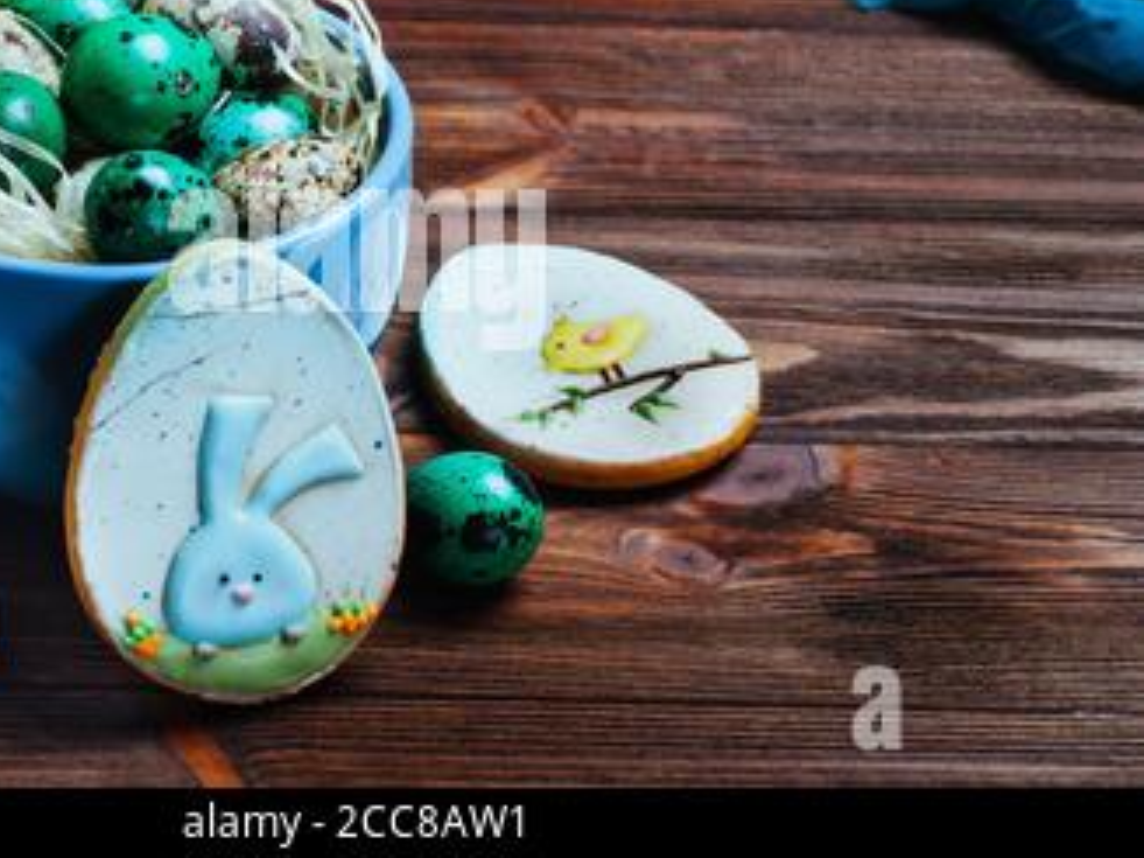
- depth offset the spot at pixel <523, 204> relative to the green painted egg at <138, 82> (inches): 5.8
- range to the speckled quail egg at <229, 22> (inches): 24.5
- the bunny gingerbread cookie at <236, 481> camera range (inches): 22.5
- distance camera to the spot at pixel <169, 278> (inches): 21.9
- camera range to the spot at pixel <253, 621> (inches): 22.5
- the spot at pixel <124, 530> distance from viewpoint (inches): 22.4
